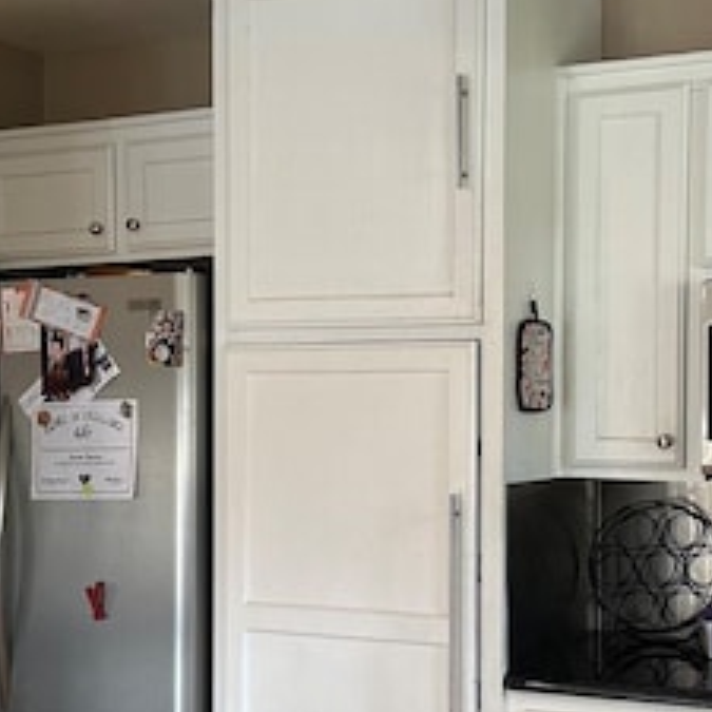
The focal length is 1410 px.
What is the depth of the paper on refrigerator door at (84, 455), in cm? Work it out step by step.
Edges: (30, 449), (137, 449)
Real span ≈ 23.1 cm
Span in the image = 137 - 30 = 107 px
Depth = focal length · real span / span in the image = 1410 · 23.1 / 107 = 304.4 cm
